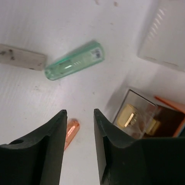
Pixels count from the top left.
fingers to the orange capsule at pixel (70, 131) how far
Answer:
Distance from the fingertips to the orange capsule at pixel (70, 131): 10.7 cm.
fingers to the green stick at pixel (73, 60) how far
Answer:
Distance from the fingertips to the green stick at pixel (73, 60): 8.2 cm.
